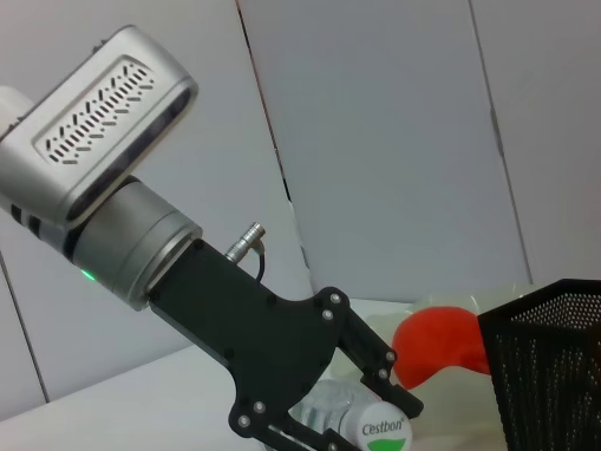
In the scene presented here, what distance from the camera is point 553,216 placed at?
688 millimetres

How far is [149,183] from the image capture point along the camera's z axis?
3.163 feet

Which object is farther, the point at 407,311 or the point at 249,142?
the point at 249,142

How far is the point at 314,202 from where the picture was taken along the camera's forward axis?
1020 mm

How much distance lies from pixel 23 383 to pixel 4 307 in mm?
98

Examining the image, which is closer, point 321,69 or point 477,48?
point 477,48

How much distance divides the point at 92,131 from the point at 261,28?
0.699 meters

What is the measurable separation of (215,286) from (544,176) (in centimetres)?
41.7

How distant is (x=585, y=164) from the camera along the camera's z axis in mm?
643

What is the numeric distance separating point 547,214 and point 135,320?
1.790 ft

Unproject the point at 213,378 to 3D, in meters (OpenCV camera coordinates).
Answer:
(-0.099, 0.174, 0.807)

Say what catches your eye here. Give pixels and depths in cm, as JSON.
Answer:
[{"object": "bottle", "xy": [376, 433], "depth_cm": 40.1}]

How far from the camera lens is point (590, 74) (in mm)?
613

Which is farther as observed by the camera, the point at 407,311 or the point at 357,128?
the point at 357,128

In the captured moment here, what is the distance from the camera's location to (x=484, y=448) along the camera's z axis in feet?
1.586

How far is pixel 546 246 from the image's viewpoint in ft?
2.313

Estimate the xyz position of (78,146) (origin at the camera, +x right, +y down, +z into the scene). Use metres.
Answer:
(-0.105, -0.037, 0.339)

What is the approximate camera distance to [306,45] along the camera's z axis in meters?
0.927
